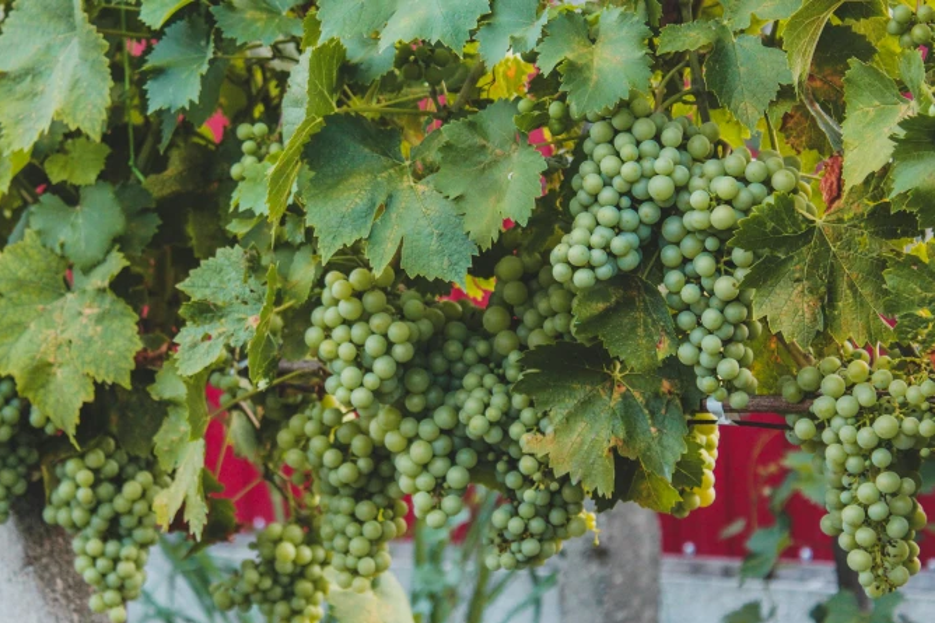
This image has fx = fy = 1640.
<question>which of point x=426, y=58 and point x=137, y=542 does the camera see from farther away</question>
<answer>point x=137, y=542</answer>
<question>Can you tell how far the large grape leaf at x=58, y=329 is from the camera?</question>
<answer>4.5 feet</answer>
<question>What's the depth to the green grape bunch at x=108, y=520?</question>
<answer>4.8 feet</answer>
